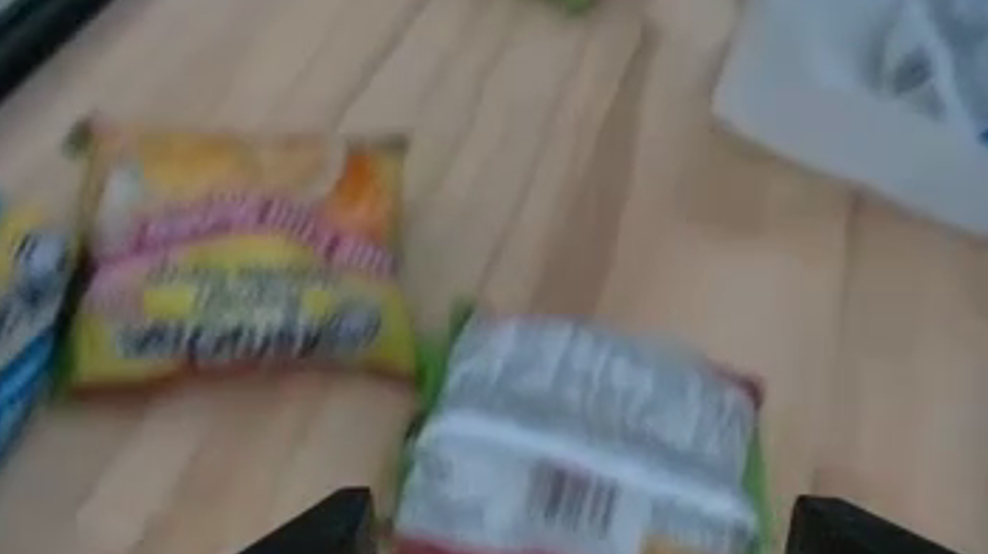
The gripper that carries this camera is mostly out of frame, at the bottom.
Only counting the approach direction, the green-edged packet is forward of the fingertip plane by 7.1 inches.
